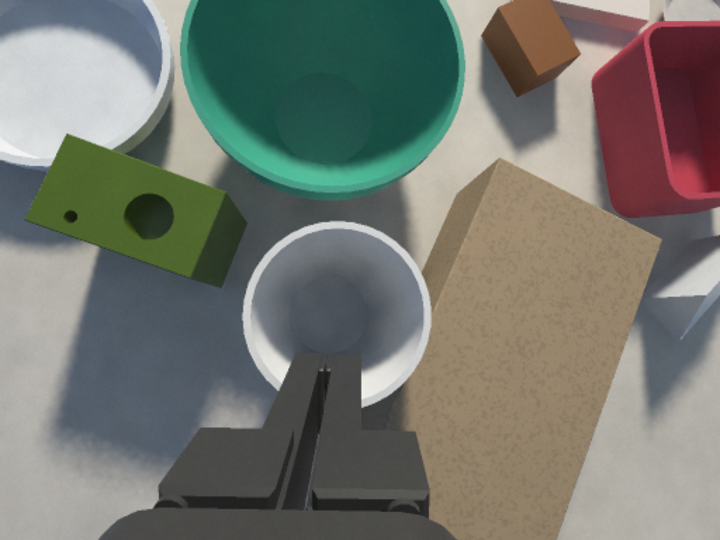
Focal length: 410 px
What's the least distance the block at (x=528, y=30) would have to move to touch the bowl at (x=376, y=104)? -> Approximately 0.07m
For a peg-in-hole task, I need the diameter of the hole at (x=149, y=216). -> Approximately 0.02m
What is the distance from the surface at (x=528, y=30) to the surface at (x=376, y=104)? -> Approximately 0.11m
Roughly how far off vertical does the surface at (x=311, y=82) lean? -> Approximately 89°
